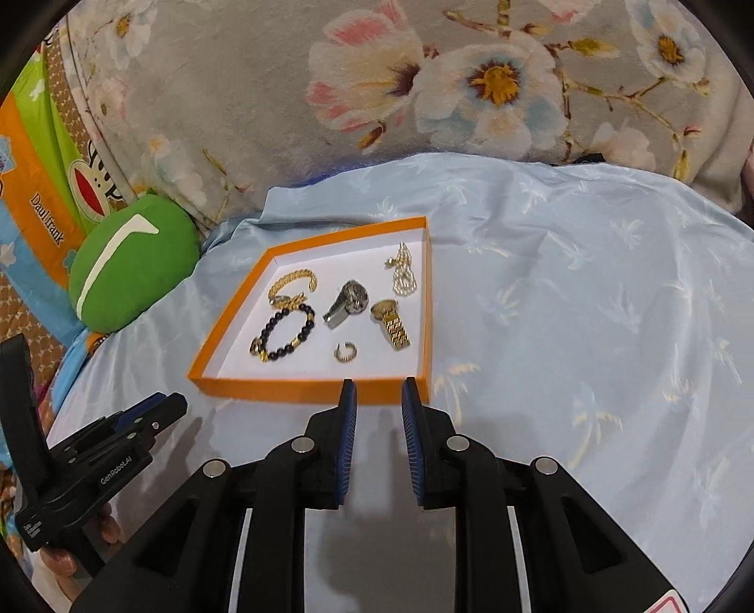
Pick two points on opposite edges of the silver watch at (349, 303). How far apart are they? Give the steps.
Real size ≈ 4.5 cm
Edge pixels: (335, 326), (362, 285)
Size in the image = √((362 - 335)² + (326 - 285)²) = 49 px
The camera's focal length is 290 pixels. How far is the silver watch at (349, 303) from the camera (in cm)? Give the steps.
Distance = focal length × real size / size in the image = 290 × 4.5 / 49 = 26.6 cm
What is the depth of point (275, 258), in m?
0.365
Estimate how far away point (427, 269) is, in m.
0.249
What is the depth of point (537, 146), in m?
0.329
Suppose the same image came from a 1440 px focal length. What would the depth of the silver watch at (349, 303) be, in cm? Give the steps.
Distance = focal length × real size / size in the image = 1440 × 4.5 / 49 = 132.2 cm
